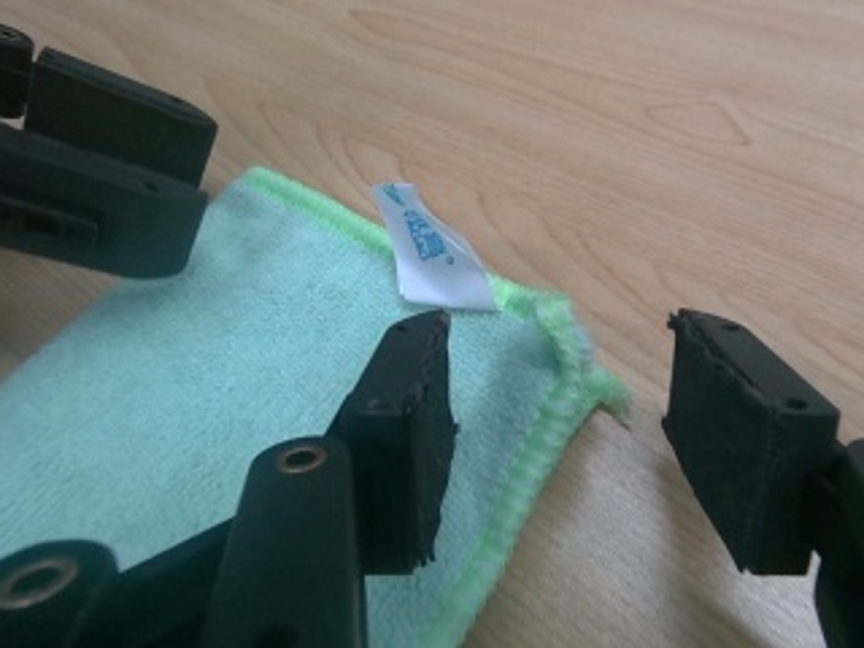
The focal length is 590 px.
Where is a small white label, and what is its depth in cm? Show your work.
Pixel: (444, 279)
Endpoints: (396, 258), (464, 239)
Span in the image = sqrt((464 - 396)^2 + (258 - 239)^2) = 71 px
Real span ≈ 1.5 cm
Depth = focal length * real span / span in the image = 590 * 1.5 / 71 = 12.5 cm
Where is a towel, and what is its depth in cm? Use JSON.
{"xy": [201, 371], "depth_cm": 13.4}
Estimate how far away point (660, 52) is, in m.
0.18
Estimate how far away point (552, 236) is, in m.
0.15
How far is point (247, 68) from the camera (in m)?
0.21
